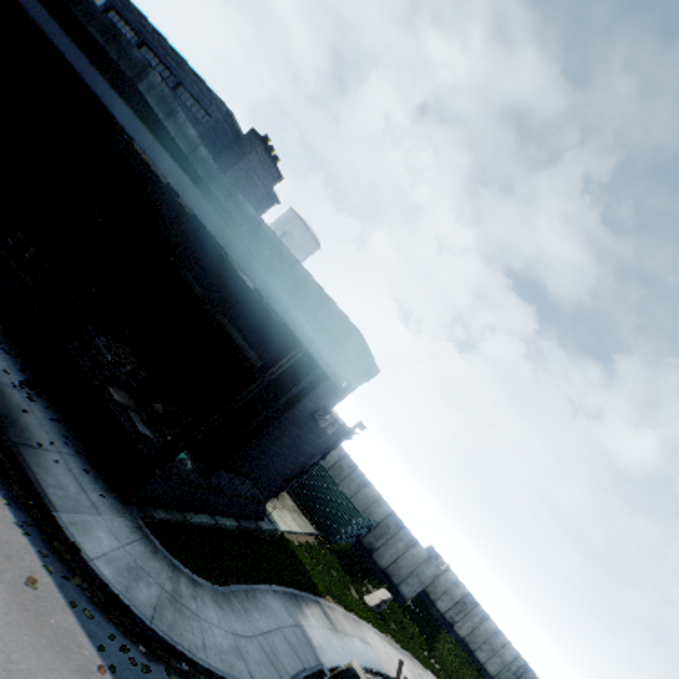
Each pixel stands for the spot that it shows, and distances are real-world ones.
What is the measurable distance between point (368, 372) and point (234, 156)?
28.6 ft

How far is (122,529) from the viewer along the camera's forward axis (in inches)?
488

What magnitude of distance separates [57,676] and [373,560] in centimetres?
2888

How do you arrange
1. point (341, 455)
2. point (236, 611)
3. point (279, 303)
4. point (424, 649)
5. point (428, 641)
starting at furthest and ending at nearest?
1. point (341, 455)
2. point (428, 641)
3. point (424, 649)
4. point (236, 611)
5. point (279, 303)

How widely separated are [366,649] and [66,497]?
561 inches

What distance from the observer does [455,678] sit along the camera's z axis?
3135 centimetres

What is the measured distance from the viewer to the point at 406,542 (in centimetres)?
3458

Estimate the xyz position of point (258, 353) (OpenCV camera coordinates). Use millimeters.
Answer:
(-2431, 546, 18141)

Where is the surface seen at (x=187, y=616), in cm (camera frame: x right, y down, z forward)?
(-320, 585, 1173)

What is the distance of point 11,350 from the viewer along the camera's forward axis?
49.0 feet

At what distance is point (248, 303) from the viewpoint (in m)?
18.8

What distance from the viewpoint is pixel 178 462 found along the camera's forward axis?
51.1ft

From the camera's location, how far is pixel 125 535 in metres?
12.3

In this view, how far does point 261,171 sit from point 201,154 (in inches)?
116

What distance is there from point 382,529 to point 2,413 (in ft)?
88.7

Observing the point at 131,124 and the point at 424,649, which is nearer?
the point at 131,124

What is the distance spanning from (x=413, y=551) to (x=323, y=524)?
7.83 m

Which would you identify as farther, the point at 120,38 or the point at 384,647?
the point at 384,647

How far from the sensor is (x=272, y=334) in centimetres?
1828

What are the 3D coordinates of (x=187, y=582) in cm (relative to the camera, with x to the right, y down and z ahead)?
(-349, 561, 1296)

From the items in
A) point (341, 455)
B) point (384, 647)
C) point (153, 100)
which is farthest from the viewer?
point (341, 455)

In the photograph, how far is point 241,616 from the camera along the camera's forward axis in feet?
45.6

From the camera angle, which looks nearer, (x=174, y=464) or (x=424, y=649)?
(x=174, y=464)
